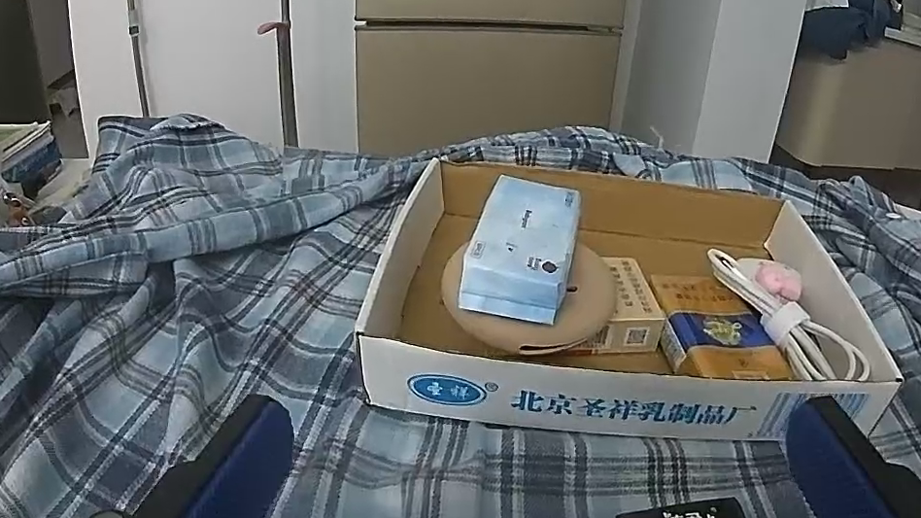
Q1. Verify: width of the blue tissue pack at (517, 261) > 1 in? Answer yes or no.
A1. yes

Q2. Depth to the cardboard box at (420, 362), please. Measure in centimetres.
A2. Approximately 22.5 cm.

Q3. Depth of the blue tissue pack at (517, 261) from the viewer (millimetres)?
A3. The depth is 243 mm.

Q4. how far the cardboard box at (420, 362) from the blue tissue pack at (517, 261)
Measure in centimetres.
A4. It comes to 5.7 cm.

